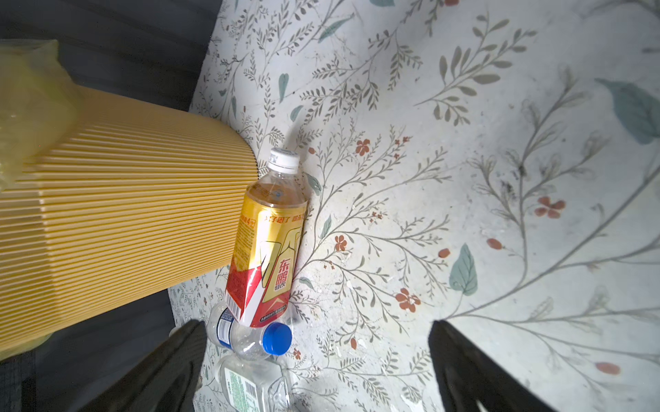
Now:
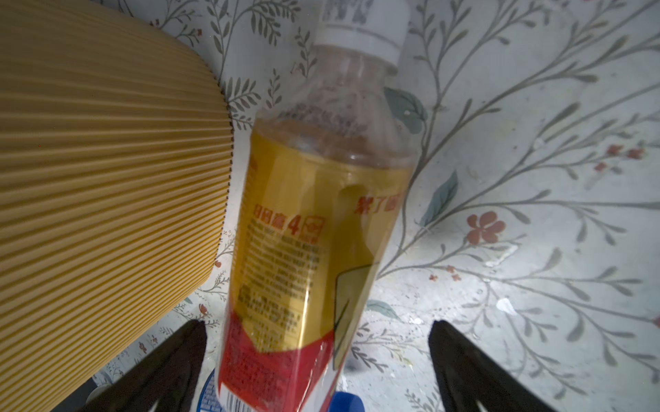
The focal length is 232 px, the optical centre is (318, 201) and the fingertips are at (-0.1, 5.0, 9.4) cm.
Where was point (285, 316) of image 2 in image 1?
[245, 255]
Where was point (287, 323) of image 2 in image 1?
[245, 259]
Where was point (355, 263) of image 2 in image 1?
[271, 240]
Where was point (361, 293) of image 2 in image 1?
[276, 253]
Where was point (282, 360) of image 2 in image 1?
[243, 274]
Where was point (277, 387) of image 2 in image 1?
[241, 288]
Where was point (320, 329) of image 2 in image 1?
[256, 262]
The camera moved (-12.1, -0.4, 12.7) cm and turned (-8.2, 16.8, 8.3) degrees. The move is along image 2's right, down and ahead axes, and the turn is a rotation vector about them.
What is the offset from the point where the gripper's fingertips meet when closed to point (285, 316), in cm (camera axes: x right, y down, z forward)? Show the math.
Match in image 1: (245, 255)
Lens distortion: small
Without the rotation = (245, 255) rotated by (8.2, -16.8, -8.3) degrees = (171, 242)
Parallax in x = 171 - 285 = -114 px
Pixels from centre = 171 - 318 = -147 px
Depth = (focal length * move right - pixels from centre * move ahead) / parallax = (232 * (-12.1) - (-147) * 12.7) / (-114) = (-2807.2 - (-1866.9)) / (-114) = -940.3 / (-114) = 8.2 cm
Right of the camera ~ -1.2 cm
Down from the camera ~ 3.8 cm
From the fingertips = (right, down, depth) - fingertips = (-1.2, 3.8, 8.2) - (-0.1, 5.0, 9.4) = (-1.1, -1.2, -1.2) cm
Between the fingers? maybe
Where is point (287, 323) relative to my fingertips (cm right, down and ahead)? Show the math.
Match in image 1: (245, 259)
Lens distortion: small
Without the rotation = (245, 259) rotated by (8.2, -16.8, -8.3) degrees = (172, 247)
Parallax in x = 172 - 287 = -115 px
Pixels from centre = 172 - 318 = -146 px
Depth = (focal length * move right - pixels from centre * move ahead) / parallax = (232 * (-12.1) - (-146) * 12.7) / (-115) = (-2807.2 - (-1854.2)) / (-115) = -953 / (-115) = 8.3 cm
Right of the camera ~ -1.1 cm
Down from the camera ~ 4.2 cm
From the fingertips = (right, down, depth) - fingertips = (-1.1, 4.2, 8.3) - (-0.1, 5.0, 9.4) = (-1.0, -0.8, -1.1) cm
Between the fingers? maybe
